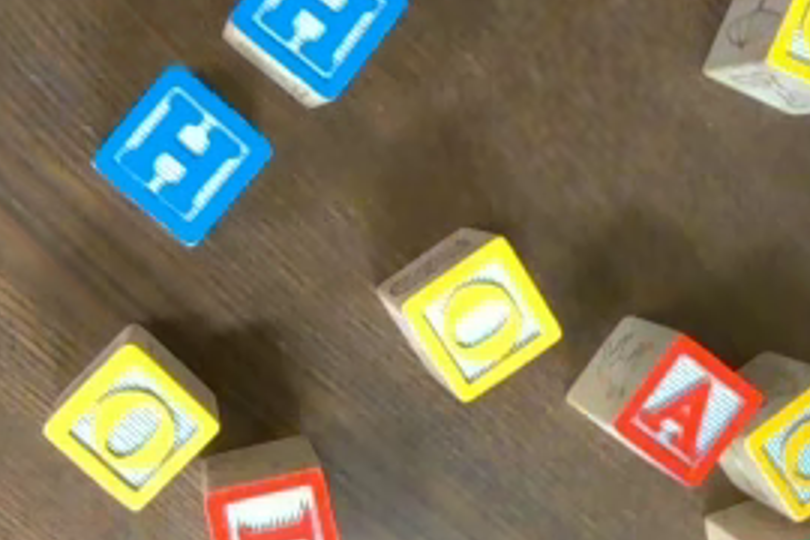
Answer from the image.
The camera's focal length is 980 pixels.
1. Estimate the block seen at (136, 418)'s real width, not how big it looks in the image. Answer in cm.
3.3 centimetres
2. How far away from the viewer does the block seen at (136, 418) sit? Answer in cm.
23.0 centimetres
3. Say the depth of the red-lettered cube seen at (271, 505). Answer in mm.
237 millimetres
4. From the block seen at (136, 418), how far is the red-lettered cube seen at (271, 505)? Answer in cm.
3.9 centimetres
